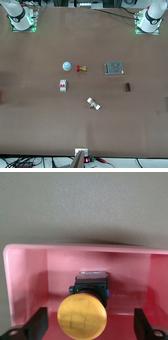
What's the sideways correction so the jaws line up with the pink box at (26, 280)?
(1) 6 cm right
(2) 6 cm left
(2)

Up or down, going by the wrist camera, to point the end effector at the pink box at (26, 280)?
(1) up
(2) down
(1)

